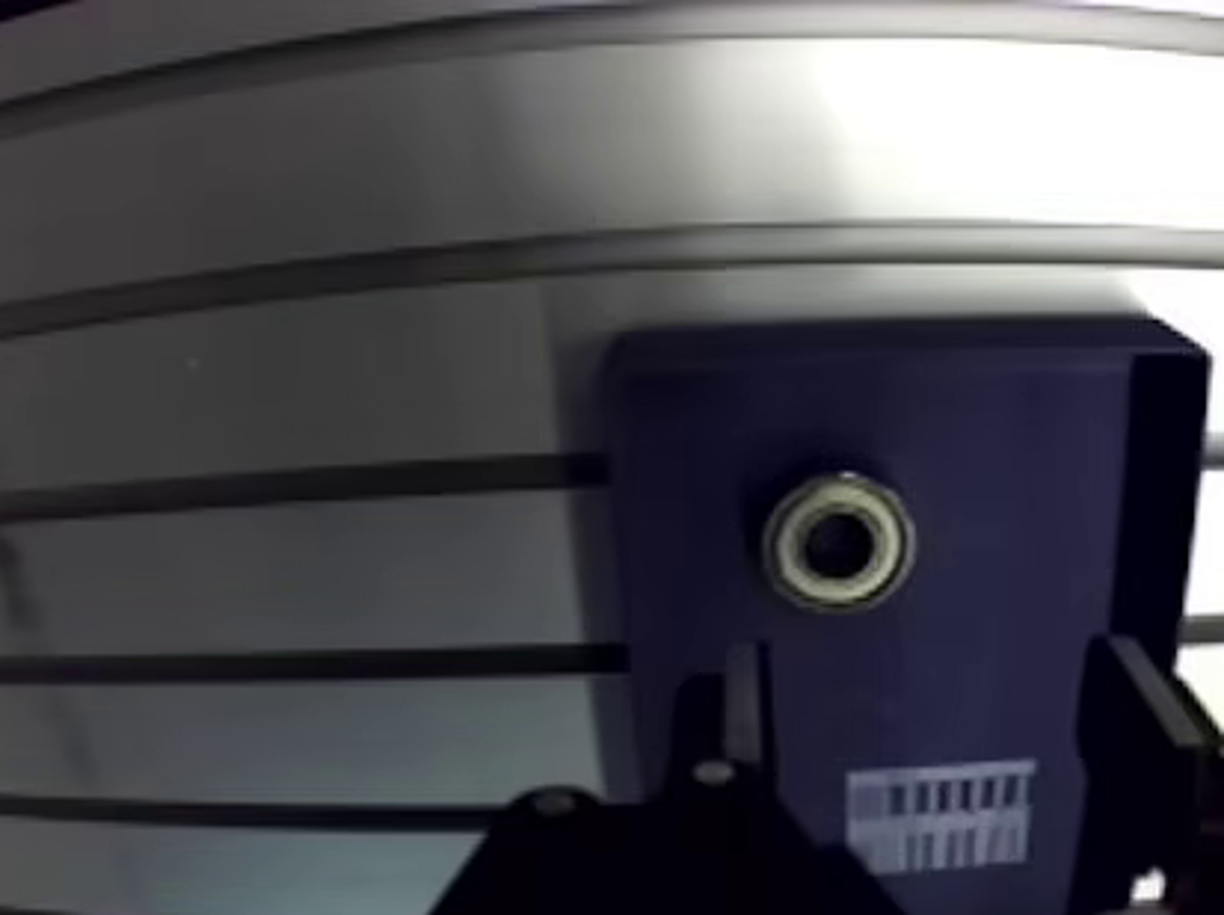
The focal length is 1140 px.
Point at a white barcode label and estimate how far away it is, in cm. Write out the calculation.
Pixel: (940, 806)
Opposite edges: (844, 826), (1031, 811)
Size in the image = √((1031 - 844)² + (826 - 811)²) = 188 px
Real size ≈ 5.1 cm
Distance = focal length · real size / size in the image = 1140 · 5.1 / 188 = 30.9 cm
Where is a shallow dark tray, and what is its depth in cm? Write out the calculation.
Pixel: (1086, 445)
Opposite edges: (617, 618), (1181, 618)
Size in the image = 1181 - 617 = 564 px
Real size ≈ 13.0 cm
Distance = focal length · real size / size in the image = 1140 · 13.0 / 564 = 26.3 cm
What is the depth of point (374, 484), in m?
0.262
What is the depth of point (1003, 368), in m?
0.244
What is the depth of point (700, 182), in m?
0.230
